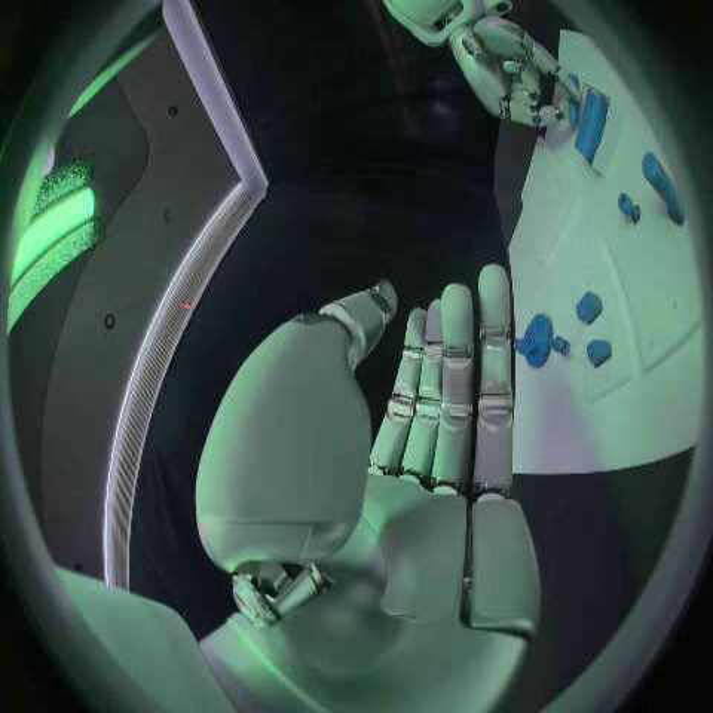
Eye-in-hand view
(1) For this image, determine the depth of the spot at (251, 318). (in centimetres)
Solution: 96.2 centimeters
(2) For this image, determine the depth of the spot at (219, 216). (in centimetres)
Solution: 128.2 centimeters
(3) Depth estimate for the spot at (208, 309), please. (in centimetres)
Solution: 115.4 centimeters
